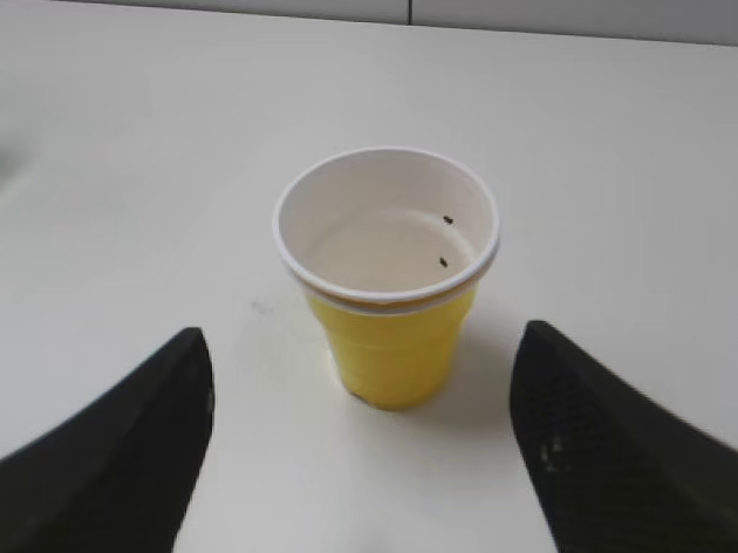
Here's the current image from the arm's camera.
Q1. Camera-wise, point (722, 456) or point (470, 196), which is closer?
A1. point (722, 456)

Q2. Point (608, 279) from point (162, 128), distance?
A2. 10.7 in

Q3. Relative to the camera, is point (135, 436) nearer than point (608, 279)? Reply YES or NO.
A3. YES

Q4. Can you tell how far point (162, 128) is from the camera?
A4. 14.1 in

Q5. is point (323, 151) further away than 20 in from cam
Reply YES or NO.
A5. NO

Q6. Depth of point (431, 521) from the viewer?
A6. 7.8 in

